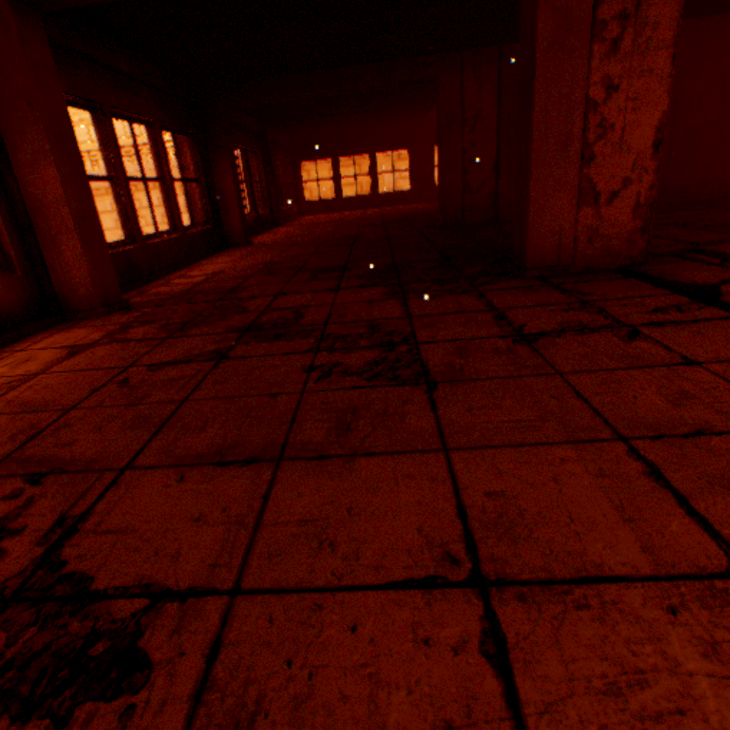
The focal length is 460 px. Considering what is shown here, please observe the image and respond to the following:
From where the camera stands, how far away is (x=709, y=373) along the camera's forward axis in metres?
1.88

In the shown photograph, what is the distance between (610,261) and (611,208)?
41 centimetres

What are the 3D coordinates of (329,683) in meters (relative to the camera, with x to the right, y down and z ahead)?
(-0.07, 0.58, 0.82)

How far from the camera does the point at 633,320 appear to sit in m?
2.58

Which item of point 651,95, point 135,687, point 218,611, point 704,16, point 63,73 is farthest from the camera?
point 704,16

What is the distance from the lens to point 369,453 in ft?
5.03

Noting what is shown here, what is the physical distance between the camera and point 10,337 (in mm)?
3402

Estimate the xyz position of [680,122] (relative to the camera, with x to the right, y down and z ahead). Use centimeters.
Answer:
(518, -399, 793)

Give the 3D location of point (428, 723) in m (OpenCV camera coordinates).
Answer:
(0.10, 0.59, 0.74)

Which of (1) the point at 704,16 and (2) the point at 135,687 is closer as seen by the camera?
(2) the point at 135,687

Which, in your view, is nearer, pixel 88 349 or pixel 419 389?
pixel 419 389

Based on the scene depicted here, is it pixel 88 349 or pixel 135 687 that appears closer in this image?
pixel 135 687

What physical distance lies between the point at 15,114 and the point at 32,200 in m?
0.62

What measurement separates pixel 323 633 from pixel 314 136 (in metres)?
18.0

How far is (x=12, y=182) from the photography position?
3.66 m

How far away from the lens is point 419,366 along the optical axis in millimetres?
2231

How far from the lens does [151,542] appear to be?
1.20 meters

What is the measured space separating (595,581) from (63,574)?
1264 millimetres

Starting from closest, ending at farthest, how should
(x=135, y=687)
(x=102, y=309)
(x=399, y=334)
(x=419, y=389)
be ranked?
(x=135, y=687) → (x=419, y=389) → (x=399, y=334) → (x=102, y=309)

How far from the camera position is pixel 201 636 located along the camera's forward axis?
3.04 ft

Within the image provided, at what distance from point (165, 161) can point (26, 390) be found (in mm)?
5367

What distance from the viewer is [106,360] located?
278 centimetres

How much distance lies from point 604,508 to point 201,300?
389 centimetres
